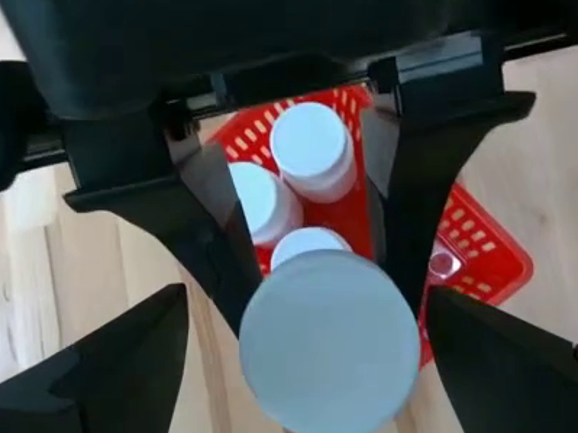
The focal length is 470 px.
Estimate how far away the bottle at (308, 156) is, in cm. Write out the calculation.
Physical span ≈ 3.6 cm
Edge pixels: (280, 171), (349, 136)
Apparent span = √((349 - 280)² + (171 - 136)²) = 77 px
Distance = focal length × physical span / apparent span = 470 × 3.6 / 77 = 22.0 cm
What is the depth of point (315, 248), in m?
0.209
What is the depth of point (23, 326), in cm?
32.3
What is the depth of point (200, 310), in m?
0.296
